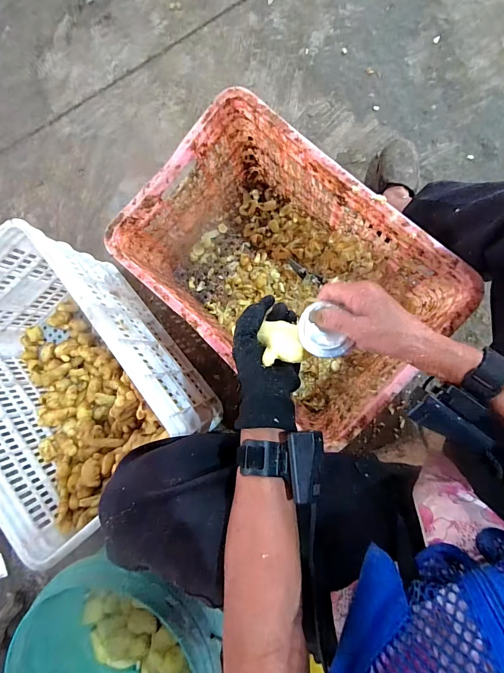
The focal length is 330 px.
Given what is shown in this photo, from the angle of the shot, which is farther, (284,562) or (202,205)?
(202,205)

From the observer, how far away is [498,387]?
0.284 m

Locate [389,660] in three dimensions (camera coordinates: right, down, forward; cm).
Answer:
(9.6, 22.6, 23.5)

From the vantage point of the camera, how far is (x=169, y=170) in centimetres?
55.3

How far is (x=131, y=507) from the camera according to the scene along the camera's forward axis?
1.153ft

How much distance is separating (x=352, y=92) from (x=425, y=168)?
25.2 centimetres

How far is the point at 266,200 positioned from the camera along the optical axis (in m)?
0.776

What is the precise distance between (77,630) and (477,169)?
47.61 inches

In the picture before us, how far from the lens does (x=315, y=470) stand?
1.098 feet

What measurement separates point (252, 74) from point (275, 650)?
41.74 inches

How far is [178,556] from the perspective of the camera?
348mm

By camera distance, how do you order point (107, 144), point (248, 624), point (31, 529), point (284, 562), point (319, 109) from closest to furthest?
point (248, 624), point (284, 562), point (31, 529), point (319, 109), point (107, 144)

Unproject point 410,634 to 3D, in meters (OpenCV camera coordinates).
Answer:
(0.110, 0.206, 0.233)

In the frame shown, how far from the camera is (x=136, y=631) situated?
1.907 feet

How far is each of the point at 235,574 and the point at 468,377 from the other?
0.281m

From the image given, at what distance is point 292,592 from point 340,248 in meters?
0.551

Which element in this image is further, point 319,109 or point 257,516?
point 319,109

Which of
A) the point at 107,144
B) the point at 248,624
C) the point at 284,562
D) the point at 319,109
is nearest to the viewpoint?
the point at 248,624

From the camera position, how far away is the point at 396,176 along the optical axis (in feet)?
2.237

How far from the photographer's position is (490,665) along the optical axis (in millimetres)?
193

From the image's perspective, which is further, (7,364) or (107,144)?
(107,144)

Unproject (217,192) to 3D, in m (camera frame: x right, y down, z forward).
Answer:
(-0.076, -0.318, 0.715)

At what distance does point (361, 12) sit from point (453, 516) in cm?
104.9
